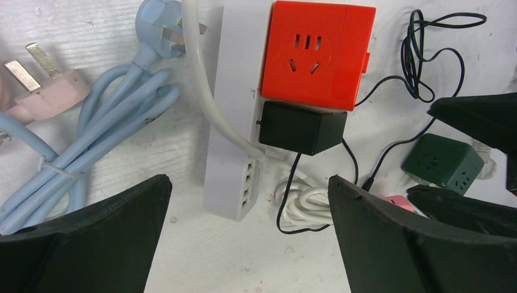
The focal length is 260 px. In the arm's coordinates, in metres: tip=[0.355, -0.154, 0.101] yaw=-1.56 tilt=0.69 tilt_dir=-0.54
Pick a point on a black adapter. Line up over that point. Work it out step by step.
Black adapter: at (302, 130)
Spot straight below the gripper: (225, 155)
Gap right in the picture: about 0.049 m
Gap up in the picture: about 0.019 m
Picture right, in the arm's axes = (cos(yaw), sin(yaw)) = (cos(-1.56), sin(-1.56)) = (0.011, -1.000)
Picture up, in the arm's axes = (-sin(yaw), cos(yaw)) = (1.000, 0.011)
Move = gap right * picture right + gap up * picture up = 0.049 * (0.011, -1.000) + 0.019 * (1.000, 0.011) = (0.020, -0.049) m
Target = tip + move = (0.355, -0.154) + (0.020, -0.049) = (0.375, -0.203) m
Distance to move = sqrt(0.020^2 + (-0.049)^2) = 0.053 m
Lined up before moving (within 0.02 m)? 0.053 >= 0.02, so no
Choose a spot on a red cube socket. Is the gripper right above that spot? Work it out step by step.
Red cube socket: at (320, 32)
Spot straight below the gripper: (225, 155)
Gap right in the picture: about 0.051 m
Gap up in the picture: about 0.080 m
Picture right, in the arm's axes = (cos(yaw), sin(yaw)) = (cos(-1.56), sin(-1.56)) = (0.011, -1.000)
Picture up, in the arm's axes = (-sin(yaw), cos(yaw)) = (1.000, 0.011)
Move = gap right * picture right + gap up * picture up = 0.051 * (0.011, -1.000) + 0.080 * (1.000, 0.011) = (0.081, -0.050) m
Target = tip + move = (0.355, -0.154) + (0.081, -0.050) = (0.436, -0.204) m
Distance to move = sqrt(0.081^2 + (-0.050)^2) = 0.095 m
Lined up (within 0.02 m)? 0.095 >= 0.02, so no
